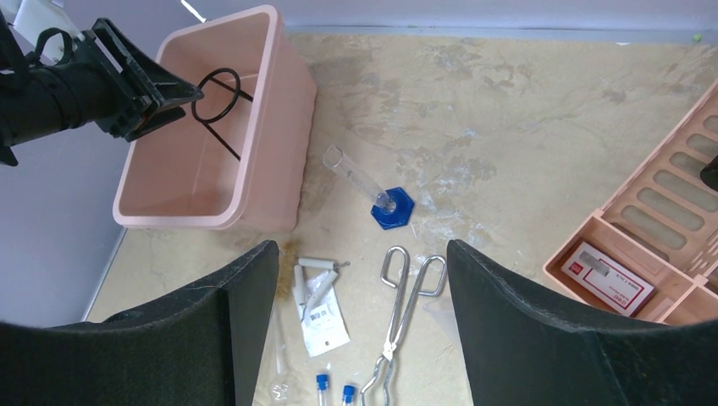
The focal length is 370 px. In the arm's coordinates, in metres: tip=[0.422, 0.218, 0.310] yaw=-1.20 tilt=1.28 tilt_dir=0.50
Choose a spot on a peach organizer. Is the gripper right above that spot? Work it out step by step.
Peach organizer: at (651, 227)
Spot straight below the gripper: (471, 309)
Error right in the image ≈ 0.180 m
Error up in the image ≈ 0.068 m
Image right, in the arm's axes = (cos(yaw), sin(yaw)) = (cos(-1.20), sin(-1.20)) = (0.362, -0.932)
Image up, in the arm's axes = (-sin(yaw), cos(yaw)) = (0.932, 0.362)
Move = error right · image right + error up · image up = 0.180 · (0.362, -0.932) + 0.068 · (0.932, 0.362) = (0.129, -0.143) m
Goal = tip + move = (0.422, 0.218) + (0.129, -0.143) = (0.551, 0.075) m
Length of the move = √(0.129² + (-0.143)²) = 0.193 m
Lined up (within 0.02 m)? 0.193 ≥ 0.02, so no
